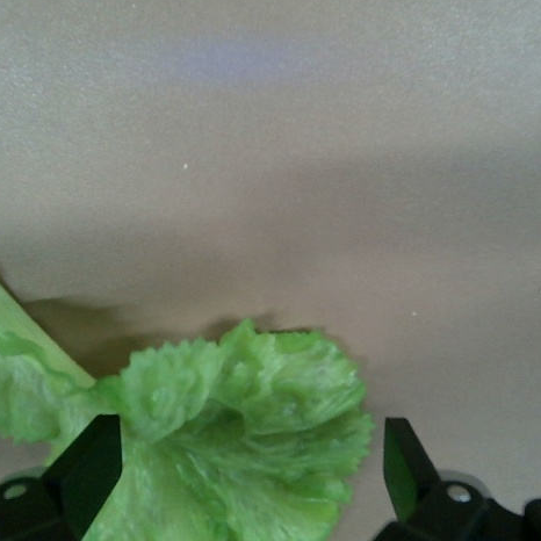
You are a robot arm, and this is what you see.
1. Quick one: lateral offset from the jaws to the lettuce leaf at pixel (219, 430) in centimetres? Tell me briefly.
Probably 1.2 cm left.
